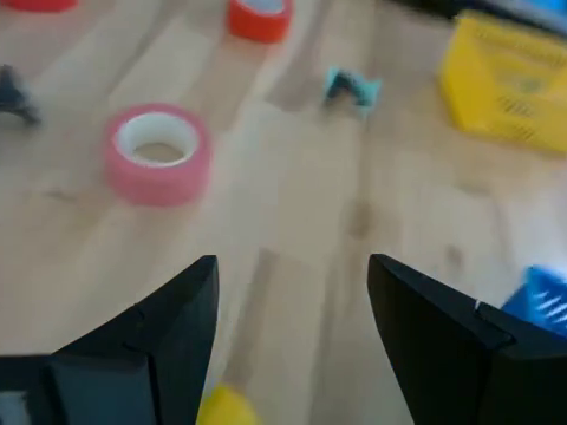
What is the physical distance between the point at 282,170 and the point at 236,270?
84 millimetres

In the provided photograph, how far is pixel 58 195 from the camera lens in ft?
0.673

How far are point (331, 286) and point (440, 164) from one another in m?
0.157

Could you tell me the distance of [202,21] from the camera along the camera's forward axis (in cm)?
34.2

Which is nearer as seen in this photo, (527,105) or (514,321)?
(514,321)

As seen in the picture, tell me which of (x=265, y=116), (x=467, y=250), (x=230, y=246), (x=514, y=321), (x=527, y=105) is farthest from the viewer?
(x=527, y=105)

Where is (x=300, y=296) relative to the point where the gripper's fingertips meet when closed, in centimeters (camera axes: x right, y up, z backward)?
(0.4, -2.8, -10.2)

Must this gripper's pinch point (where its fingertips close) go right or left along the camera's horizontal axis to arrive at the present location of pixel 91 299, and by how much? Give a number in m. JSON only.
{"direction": "left", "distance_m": 0.097}

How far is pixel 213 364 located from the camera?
17.9 cm

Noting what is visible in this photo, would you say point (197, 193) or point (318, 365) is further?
point (197, 193)

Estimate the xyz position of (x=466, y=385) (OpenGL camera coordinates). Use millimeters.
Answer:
(33, -32, -72)

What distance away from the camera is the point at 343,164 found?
28.3cm

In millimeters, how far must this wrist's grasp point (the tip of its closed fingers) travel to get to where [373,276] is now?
21

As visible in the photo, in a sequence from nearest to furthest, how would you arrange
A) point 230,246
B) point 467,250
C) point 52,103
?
point 230,246, point 52,103, point 467,250

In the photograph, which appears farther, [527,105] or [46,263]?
[527,105]

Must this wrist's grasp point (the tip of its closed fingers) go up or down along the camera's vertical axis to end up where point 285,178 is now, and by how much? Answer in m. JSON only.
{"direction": "up", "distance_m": 0.041}

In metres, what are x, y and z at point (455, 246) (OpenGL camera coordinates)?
(0.117, -0.023, -0.267)

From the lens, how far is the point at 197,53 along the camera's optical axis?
0.312m

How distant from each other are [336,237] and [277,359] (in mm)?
85

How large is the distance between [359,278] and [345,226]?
3.6cm

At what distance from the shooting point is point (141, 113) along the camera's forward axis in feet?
0.729

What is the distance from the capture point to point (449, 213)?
0.285 meters

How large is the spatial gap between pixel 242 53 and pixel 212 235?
7.32 inches

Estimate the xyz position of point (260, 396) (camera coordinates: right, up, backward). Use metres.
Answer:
(-0.011, -0.084, -0.177)

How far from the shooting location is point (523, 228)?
0.298 meters

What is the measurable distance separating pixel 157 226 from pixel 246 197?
0.057m

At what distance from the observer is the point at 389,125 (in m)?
0.325
